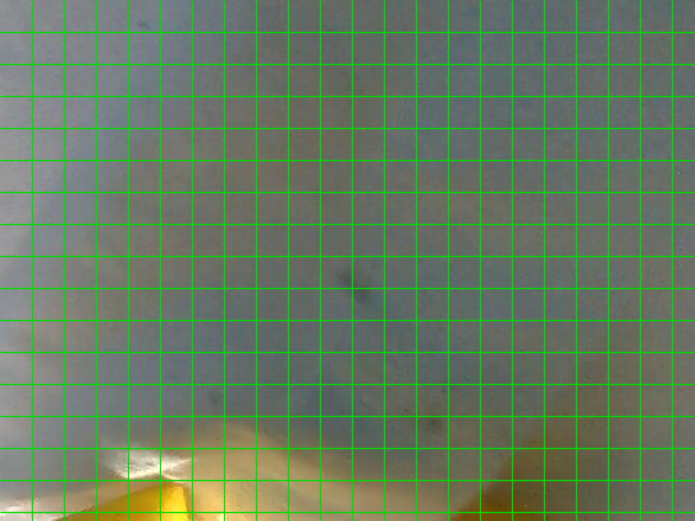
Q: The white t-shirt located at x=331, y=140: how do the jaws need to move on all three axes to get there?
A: right: 0.3 centimetres; up: 5.7 centimetres; back: 0.2 centimetres
